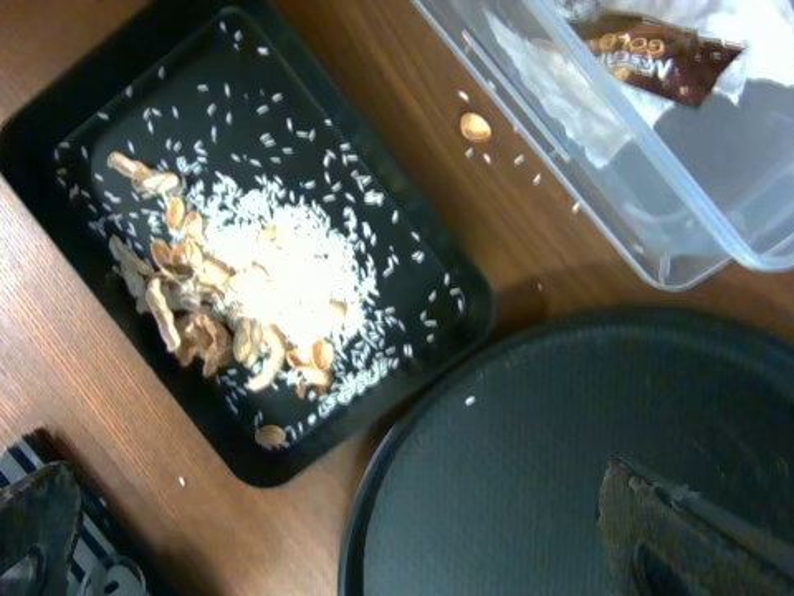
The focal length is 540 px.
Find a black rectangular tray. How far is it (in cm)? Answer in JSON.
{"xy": [83, 121], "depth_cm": 34.7}
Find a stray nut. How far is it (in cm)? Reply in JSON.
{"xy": [477, 131], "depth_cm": 34.4}
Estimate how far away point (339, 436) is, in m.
0.35
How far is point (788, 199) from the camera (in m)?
0.34
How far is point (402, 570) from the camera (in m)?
0.36
